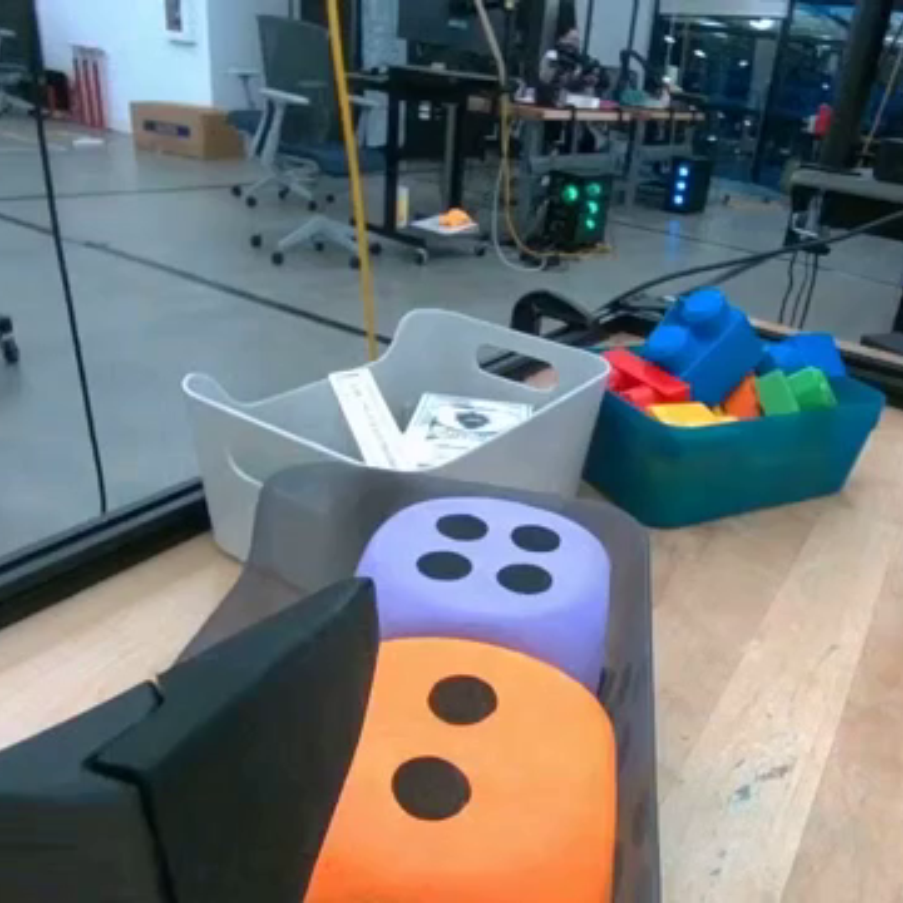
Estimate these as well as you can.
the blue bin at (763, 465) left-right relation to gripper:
right
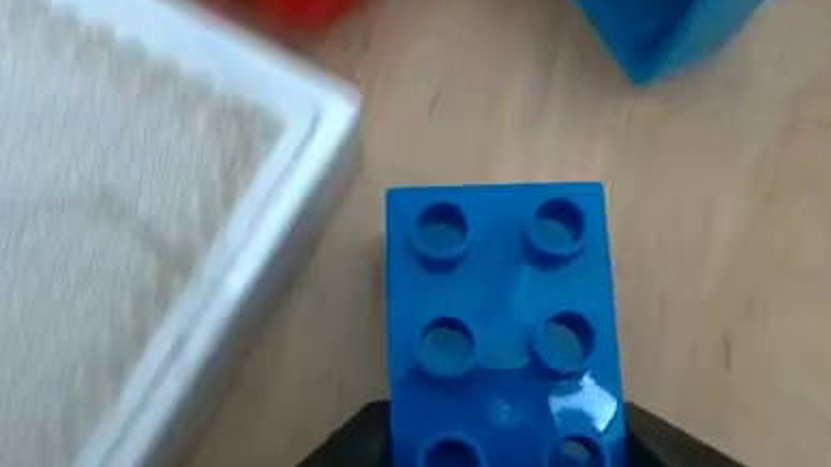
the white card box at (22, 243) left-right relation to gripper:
left
